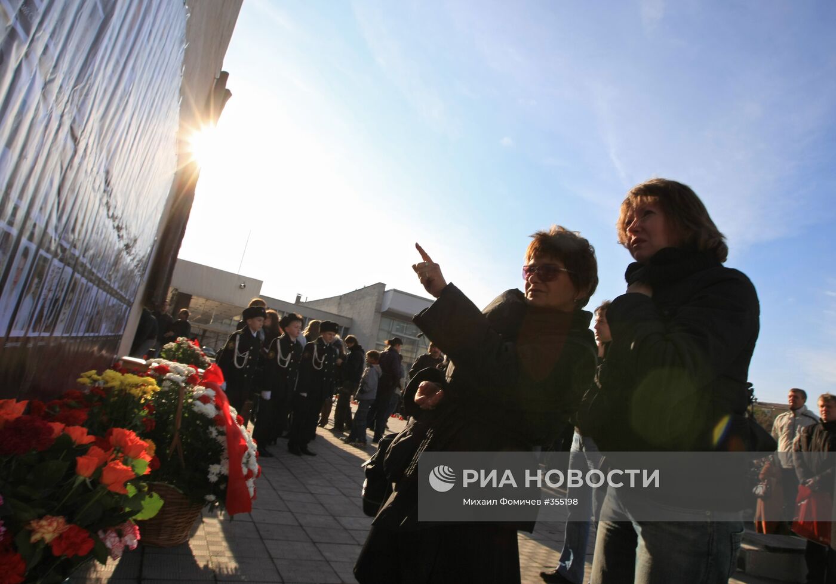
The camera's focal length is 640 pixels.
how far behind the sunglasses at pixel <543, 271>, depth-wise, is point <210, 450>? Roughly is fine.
3 feet
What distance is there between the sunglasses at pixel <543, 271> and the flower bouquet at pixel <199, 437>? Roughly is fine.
6 feet
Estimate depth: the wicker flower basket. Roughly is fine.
9 feet
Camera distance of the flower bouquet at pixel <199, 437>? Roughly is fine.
9 feet
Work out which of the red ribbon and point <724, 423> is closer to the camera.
point <724, 423>
